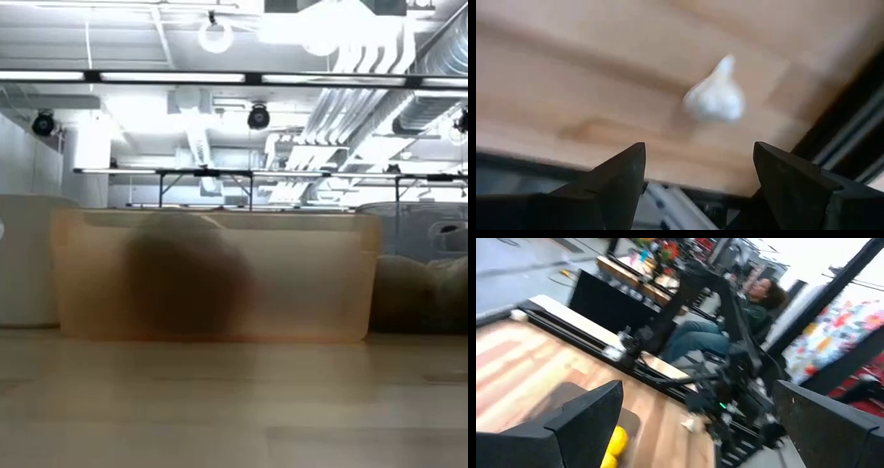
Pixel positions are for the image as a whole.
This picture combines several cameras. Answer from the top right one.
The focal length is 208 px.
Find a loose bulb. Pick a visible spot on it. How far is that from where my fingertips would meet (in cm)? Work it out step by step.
Where the fingertips would meet: at (705, 151), depth: about 10.9 cm
Loose bulb: at (715, 96), depth: about 11.4 cm
Ahead = object depth - fingertip depth = 11.4 - 10.9 = 0.5 cm
Right of the fingertips: about 0.6 cm
Down from the fingertips: about -2.9 cm
Straight-line distance = sqrt(ahead^2 + right^2 + down^2) = sqrt(0.5^2 + 0.6^2 + (-2.9)^2) = 3.0 cm
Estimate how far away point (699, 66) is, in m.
0.125
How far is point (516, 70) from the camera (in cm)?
11.5
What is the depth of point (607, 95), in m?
0.129
